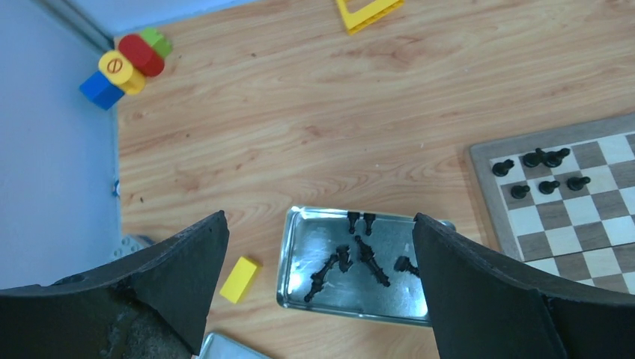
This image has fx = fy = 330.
Relative to the gripper, the tin seen at [300, 239] is on the left.
The axial distance from the jaws to the tin seen at [300, 239] is 5 inches.
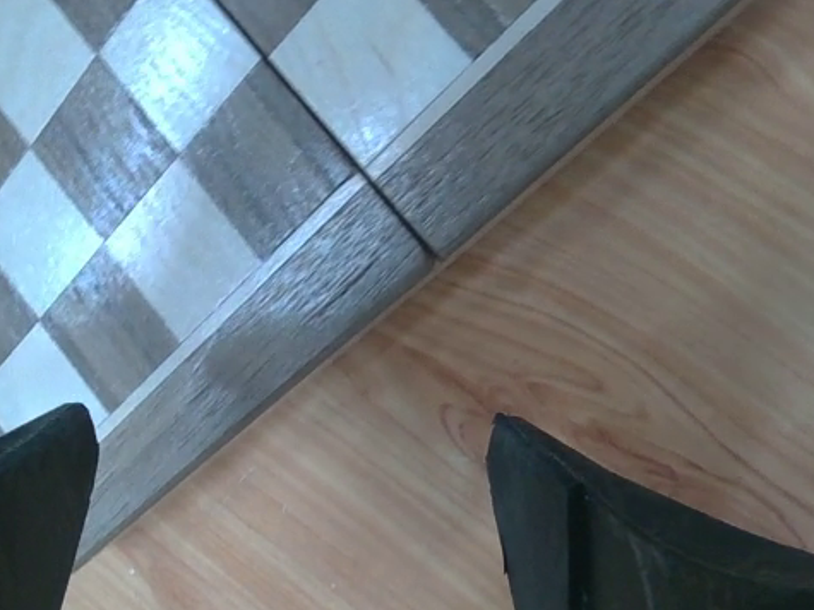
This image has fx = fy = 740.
Relative to the gripper, the board seen at [165, 151] is on the left.
The axial distance from the jaws to the board seen at [165, 151] is 2 inches.
